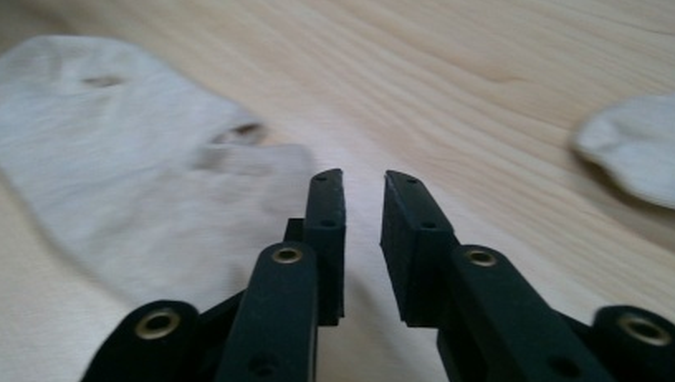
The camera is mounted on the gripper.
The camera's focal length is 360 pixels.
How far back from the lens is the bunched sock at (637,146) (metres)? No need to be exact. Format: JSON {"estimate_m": 0.15}
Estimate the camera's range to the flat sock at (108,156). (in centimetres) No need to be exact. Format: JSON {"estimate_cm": 14}
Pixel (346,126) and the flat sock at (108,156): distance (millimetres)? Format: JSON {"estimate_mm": 100}
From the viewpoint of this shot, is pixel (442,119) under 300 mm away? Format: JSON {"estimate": true}
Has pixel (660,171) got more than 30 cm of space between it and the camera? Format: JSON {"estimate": false}
